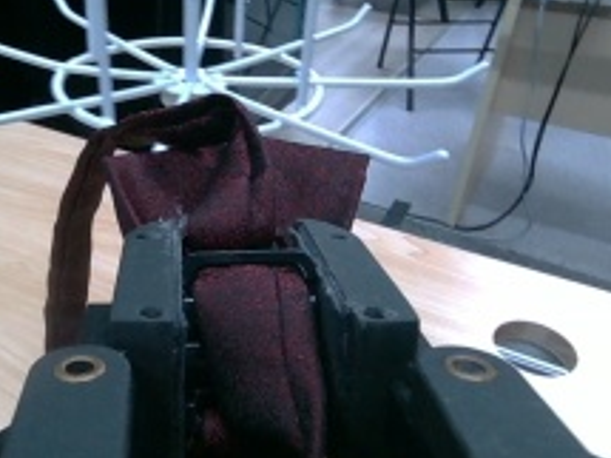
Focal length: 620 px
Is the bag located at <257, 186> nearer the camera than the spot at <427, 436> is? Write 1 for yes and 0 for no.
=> 0
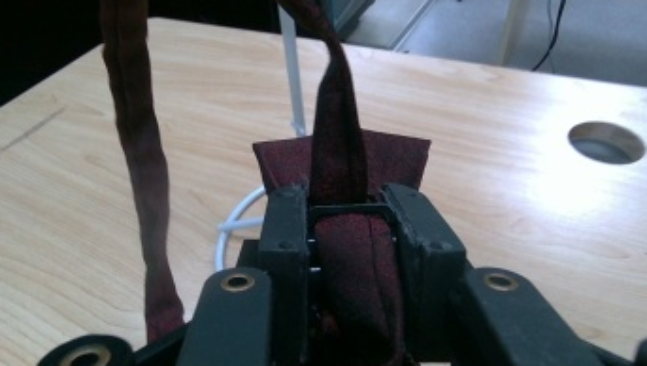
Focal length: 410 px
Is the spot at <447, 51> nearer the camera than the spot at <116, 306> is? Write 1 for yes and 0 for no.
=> 0
